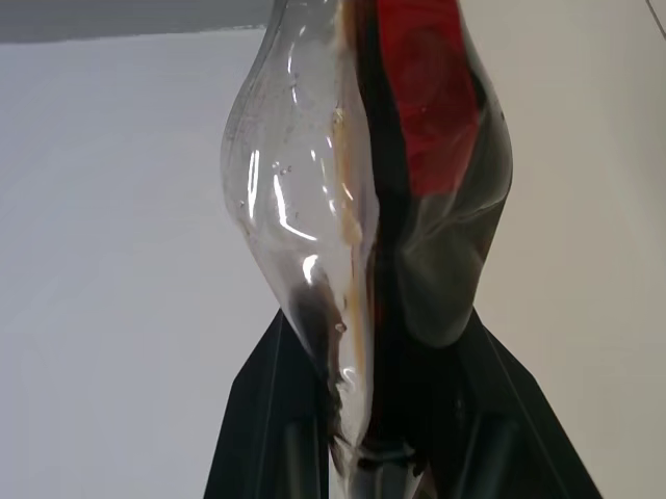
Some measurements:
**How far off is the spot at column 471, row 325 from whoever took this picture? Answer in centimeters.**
7.3 cm.

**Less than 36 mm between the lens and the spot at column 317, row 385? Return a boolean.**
False

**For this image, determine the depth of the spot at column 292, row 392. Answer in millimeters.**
62 mm.

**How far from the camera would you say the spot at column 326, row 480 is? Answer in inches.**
2.5 in.

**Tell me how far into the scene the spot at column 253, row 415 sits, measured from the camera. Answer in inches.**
2.4 in.

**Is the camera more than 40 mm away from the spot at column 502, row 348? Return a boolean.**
True

